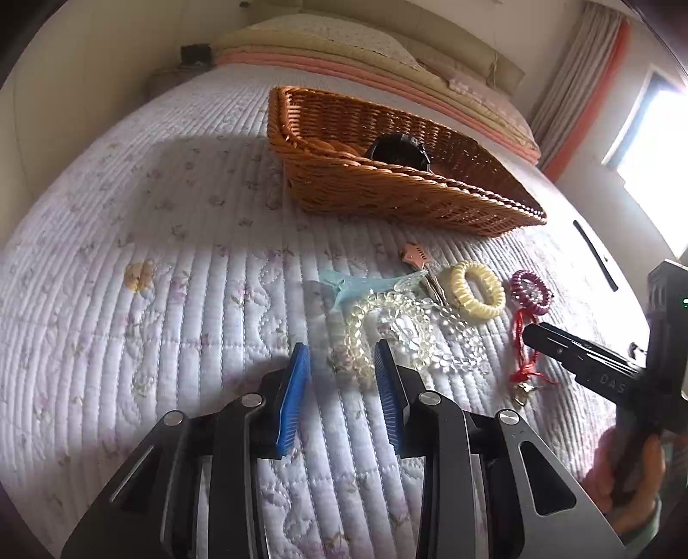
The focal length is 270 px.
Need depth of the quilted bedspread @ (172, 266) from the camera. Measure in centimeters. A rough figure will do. approximately 13 centimeters
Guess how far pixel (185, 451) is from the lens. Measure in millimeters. approximately 48 millimeters
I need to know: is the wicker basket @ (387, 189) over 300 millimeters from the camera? no
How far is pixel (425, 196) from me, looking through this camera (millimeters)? approximately 170 millimeters
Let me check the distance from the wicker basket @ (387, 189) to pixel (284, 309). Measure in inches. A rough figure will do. approximately 4 inches
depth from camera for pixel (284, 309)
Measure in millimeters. approximately 137 millimeters
